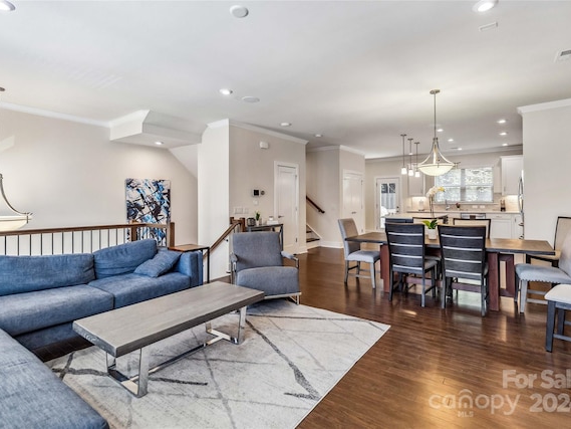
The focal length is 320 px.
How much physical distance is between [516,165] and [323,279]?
611 centimetres

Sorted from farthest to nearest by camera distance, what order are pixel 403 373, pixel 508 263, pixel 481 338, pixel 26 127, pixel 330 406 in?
1. pixel 26 127
2. pixel 508 263
3. pixel 481 338
4. pixel 403 373
5. pixel 330 406

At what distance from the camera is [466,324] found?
3.32m

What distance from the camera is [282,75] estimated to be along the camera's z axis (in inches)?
151

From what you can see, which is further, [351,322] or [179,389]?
[351,322]

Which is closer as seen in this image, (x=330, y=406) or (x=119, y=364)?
(x=330, y=406)

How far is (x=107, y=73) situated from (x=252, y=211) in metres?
3.43

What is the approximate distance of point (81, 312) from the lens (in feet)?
9.37

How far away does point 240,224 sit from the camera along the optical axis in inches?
227

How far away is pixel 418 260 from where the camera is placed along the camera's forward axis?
12.9ft

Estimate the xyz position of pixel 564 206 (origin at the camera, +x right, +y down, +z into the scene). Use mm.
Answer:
(4280, -122, 4868)

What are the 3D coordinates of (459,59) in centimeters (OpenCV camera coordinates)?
(188, -167, 343)

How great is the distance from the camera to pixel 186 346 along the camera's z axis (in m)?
2.90

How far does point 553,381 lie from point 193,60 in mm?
4228

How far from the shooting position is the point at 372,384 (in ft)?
7.39

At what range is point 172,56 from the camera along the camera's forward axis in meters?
3.32

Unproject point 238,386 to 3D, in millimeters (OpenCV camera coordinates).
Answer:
(-334, 1213, 2235)

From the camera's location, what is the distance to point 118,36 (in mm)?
2913

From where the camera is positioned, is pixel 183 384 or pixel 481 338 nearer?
pixel 183 384

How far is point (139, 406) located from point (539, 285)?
5082mm

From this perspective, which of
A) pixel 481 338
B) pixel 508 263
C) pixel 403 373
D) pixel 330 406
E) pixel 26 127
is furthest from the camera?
pixel 26 127

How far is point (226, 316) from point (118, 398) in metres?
1.56

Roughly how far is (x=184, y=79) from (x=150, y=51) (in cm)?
75
